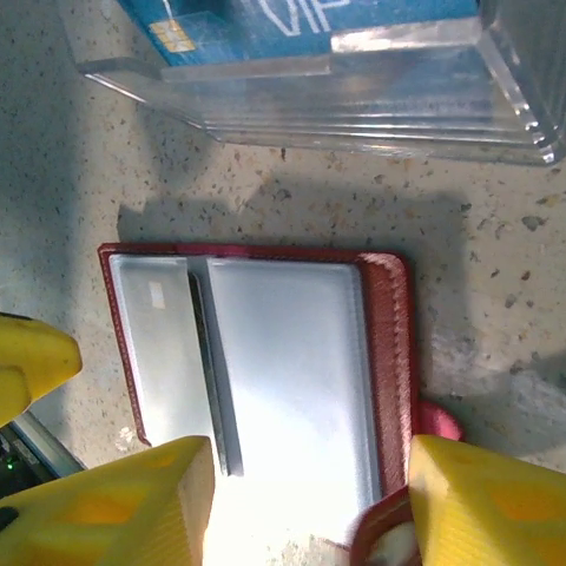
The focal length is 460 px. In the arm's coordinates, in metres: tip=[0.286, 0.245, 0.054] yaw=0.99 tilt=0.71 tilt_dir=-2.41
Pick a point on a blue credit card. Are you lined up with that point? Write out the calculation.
Blue credit card: pixel (315, 19)
Going straight down, the gripper lands at: (404, 386)
Offset right in the image ≈ -0.010 m
Offset up in the image ≈ 0.083 m
Image right, in the arm's axes = (cos(yaw), sin(yaw)) = (cos(0.99), sin(0.99)) = (0.549, 0.836)
Image up, in the arm's axes = (-sin(yaw), cos(yaw)) = (-0.836, 0.549)
Move = offset right × image right + offset up × image up = -0.010 × (0.549, 0.836) + 0.083 × (-0.836, 0.549) = (-0.075, 0.037) m
New position = tip + move = (0.286, 0.245) + (-0.075, 0.037) = (0.211, 0.282) m
Distance to move = √((-0.075)² + 0.037²) = 0.084 m
Lined up (within 0.02 m)? 0.084 ≥ 0.02, so no
